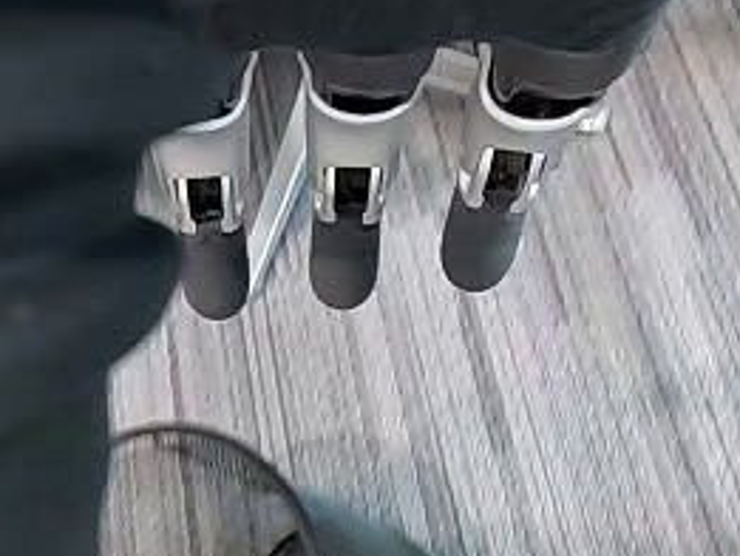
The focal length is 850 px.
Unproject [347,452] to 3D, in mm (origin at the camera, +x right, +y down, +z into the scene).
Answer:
(-20, 147, 710)

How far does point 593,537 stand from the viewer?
0.61 meters

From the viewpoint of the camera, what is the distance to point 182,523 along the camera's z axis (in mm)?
748

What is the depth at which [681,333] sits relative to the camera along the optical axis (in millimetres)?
644

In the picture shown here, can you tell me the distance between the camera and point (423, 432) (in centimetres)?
69.0

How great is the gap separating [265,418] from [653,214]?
1.179 feet

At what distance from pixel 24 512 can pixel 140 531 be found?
765 mm

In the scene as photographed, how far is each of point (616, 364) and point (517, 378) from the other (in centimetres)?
7.3

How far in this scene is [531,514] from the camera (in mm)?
634

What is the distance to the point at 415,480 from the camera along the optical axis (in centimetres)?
67.8

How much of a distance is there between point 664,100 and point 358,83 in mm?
660

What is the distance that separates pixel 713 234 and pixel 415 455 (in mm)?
276

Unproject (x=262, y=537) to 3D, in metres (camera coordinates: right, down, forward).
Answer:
(-0.092, 0.219, 0.705)

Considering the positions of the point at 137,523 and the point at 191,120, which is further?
the point at 137,523

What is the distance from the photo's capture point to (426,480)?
675mm

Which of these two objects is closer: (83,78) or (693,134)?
(83,78)

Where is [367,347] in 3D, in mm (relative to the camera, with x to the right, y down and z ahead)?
(-4, 61, 736)

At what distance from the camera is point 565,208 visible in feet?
2.34

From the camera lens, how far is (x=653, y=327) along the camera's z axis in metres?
0.65

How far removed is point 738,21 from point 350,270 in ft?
2.09
